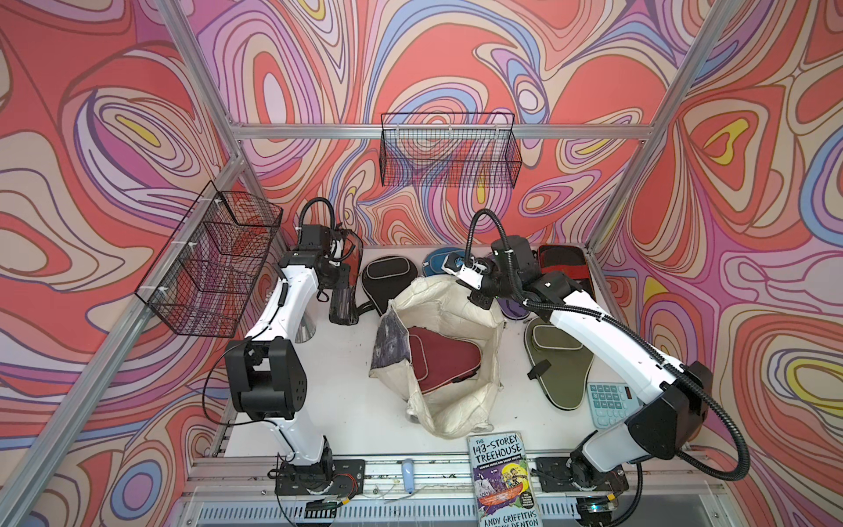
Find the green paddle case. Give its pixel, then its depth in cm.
(558, 360), 91.9 cm
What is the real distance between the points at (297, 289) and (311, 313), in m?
0.470
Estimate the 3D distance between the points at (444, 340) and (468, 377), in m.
0.122
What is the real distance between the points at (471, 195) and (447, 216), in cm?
12.0
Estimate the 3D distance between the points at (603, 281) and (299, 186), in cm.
111.9
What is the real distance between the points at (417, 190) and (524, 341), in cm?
59.8
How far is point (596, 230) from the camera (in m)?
1.195
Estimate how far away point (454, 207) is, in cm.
114.1
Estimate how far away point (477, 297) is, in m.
0.683
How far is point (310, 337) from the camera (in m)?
0.974
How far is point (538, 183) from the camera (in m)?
1.066
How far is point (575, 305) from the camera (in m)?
0.517
